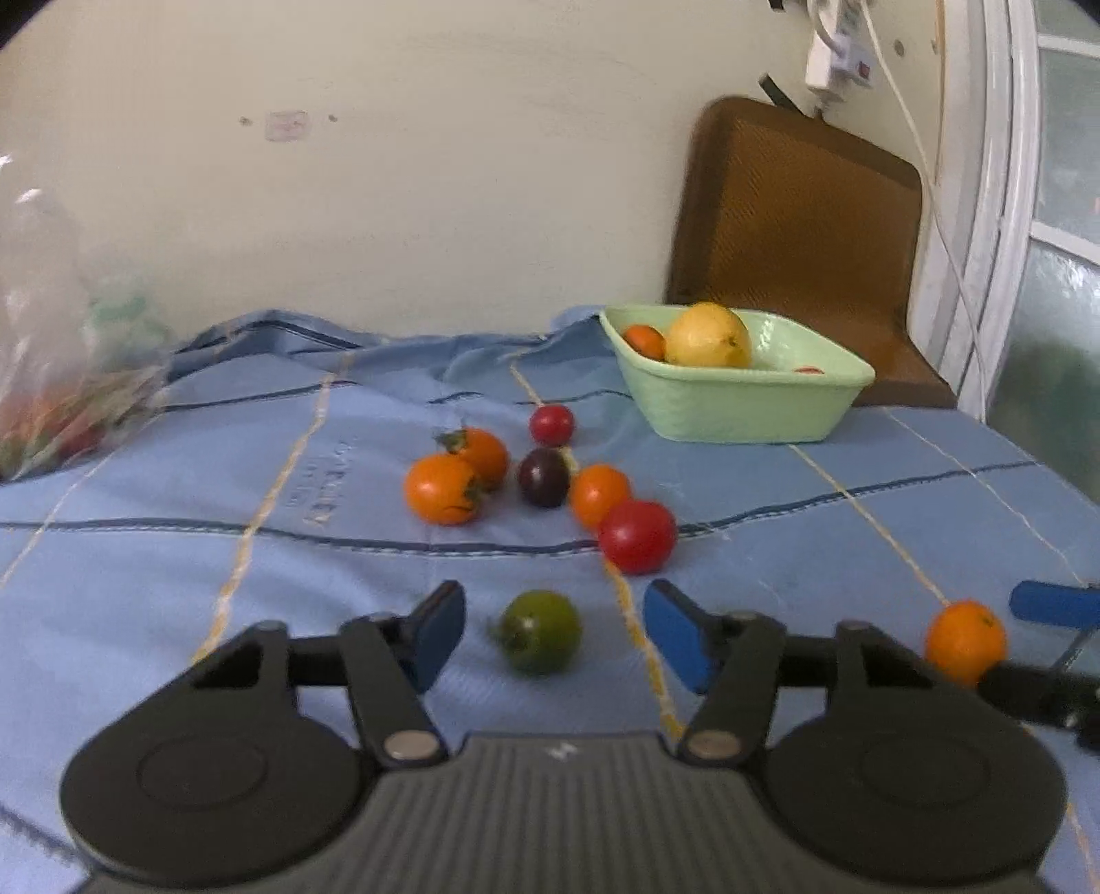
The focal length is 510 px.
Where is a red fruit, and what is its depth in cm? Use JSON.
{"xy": [636, 538], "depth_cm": 19.1}
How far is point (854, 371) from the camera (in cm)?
30.9
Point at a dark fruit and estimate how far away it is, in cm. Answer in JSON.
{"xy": [544, 473], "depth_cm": 23.2}
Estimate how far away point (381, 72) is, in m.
0.296
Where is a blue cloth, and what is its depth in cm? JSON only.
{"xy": [173, 522], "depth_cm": 19.2}
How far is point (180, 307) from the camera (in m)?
0.343
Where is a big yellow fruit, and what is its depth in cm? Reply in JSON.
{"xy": [708, 333], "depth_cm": 33.7}
